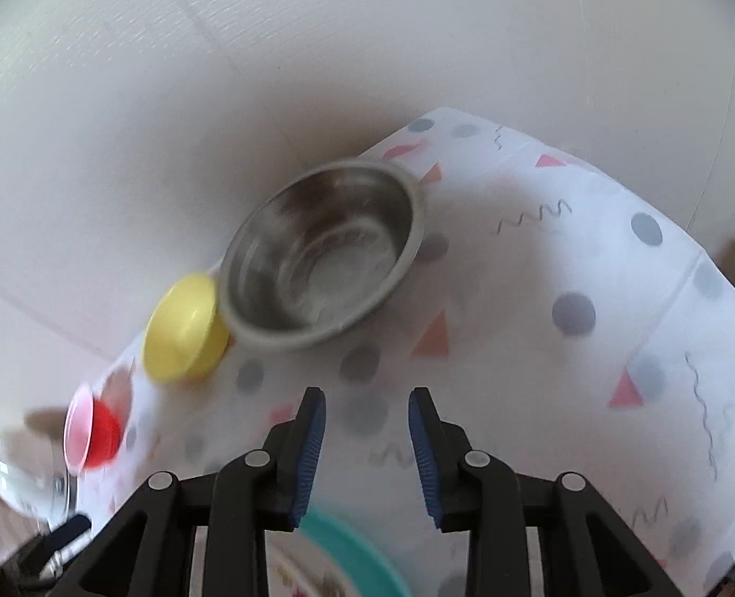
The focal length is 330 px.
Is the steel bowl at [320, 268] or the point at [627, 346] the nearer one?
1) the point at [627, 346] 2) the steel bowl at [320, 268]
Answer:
1
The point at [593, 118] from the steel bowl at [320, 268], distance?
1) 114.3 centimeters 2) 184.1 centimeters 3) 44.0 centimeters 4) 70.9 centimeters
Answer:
4
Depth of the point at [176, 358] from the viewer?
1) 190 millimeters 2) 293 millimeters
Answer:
2
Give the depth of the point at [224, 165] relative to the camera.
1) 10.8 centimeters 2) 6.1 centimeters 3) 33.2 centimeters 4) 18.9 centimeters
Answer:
3
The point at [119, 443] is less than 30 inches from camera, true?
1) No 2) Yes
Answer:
2
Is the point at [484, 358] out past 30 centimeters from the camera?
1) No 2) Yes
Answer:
1
